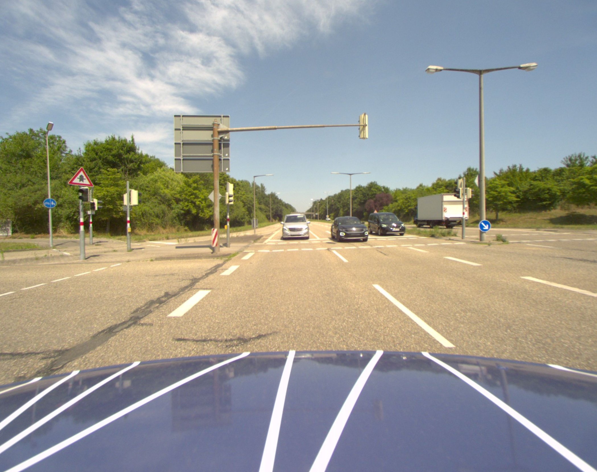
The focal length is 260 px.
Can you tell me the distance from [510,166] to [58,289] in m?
54.3

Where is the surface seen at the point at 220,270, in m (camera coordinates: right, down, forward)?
(-2.57, 1.11, 8.50)

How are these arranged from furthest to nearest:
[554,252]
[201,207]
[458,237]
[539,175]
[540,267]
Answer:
[539,175], [201,207], [458,237], [554,252], [540,267]

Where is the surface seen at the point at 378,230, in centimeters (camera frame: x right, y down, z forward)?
(609, -49, 2005)

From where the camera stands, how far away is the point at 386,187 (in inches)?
3061

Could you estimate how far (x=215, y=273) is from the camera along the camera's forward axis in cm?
799

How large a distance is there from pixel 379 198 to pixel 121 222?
6449 cm

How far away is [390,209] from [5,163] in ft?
230

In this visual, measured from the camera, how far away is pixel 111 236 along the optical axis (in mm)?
23948

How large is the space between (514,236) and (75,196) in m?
35.5

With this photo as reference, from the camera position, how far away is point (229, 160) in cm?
1200

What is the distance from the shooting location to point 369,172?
44287 mm

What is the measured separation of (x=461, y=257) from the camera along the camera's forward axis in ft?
32.8

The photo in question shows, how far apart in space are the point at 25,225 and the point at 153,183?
12.3m

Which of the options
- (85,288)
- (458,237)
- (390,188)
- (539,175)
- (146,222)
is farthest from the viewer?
(390,188)

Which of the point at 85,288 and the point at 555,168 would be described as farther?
the point at 555,168

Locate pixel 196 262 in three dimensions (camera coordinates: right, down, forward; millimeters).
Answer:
(-3928, 999, 9924)

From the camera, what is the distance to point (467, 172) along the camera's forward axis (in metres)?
51.5

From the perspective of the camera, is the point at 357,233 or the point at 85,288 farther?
the point at 357,233

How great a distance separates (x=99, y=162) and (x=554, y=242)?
131ft

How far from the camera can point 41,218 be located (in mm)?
21902

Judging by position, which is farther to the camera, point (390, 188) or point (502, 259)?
point (390, 188)

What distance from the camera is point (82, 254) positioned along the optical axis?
44.6 feet
